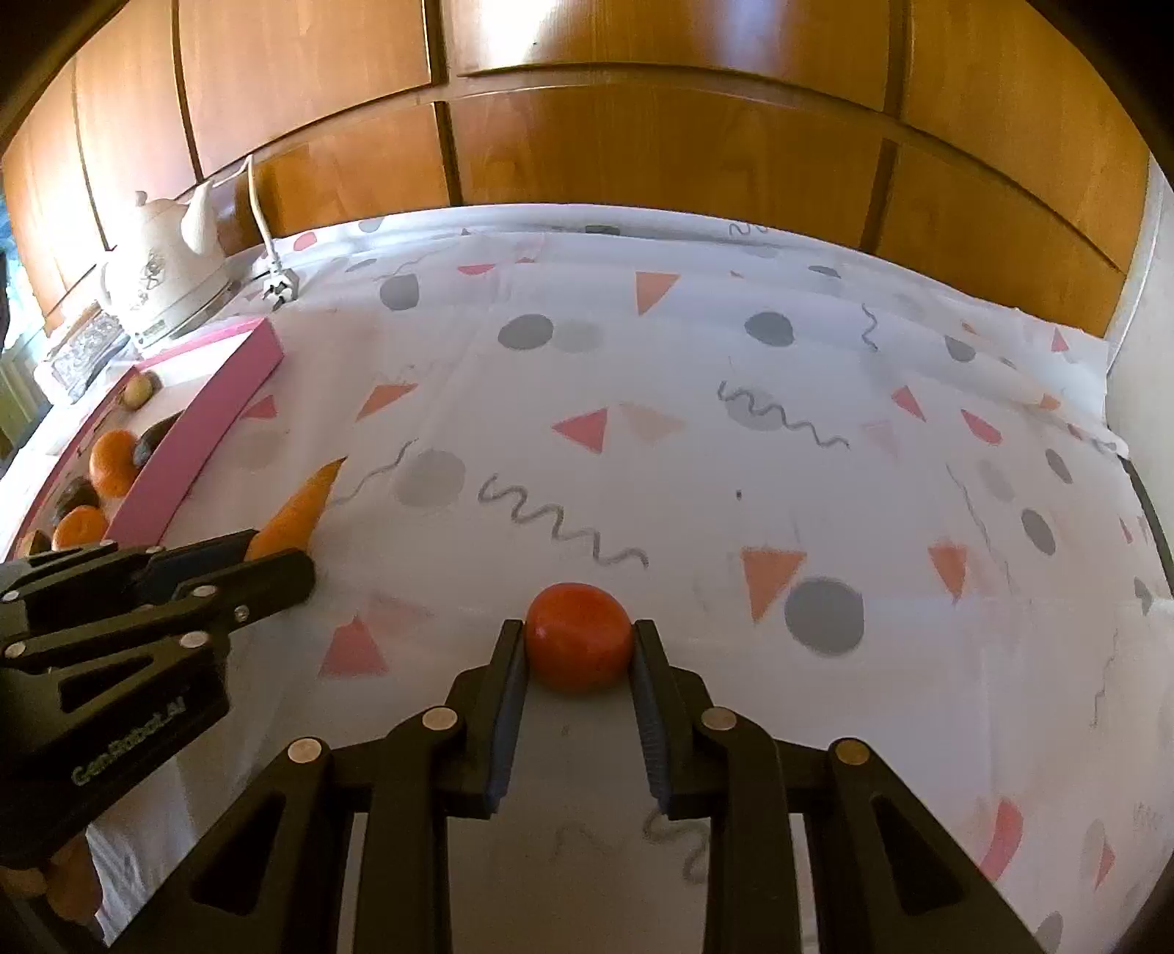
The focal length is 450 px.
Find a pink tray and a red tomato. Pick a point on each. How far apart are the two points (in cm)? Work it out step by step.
Pink tray: pixel (205, 362), depth ≈ 23.1 cm
Red tomato: pixel (577, 627), depth ≈ 10.7 cm
Offset in the image plane ≈ 30.0 cm
Depth offset = 23.1 - 10.7 = 12.4 cm
Distance = √(offset in the image plane² + depth offset²) = √(30.0² + 12.4²) = 32.5 cm
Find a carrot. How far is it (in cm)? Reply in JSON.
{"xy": [291, 528], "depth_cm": 13.5}
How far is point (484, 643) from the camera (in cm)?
13.0
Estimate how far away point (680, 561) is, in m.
0.147
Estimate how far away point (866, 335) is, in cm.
21.5
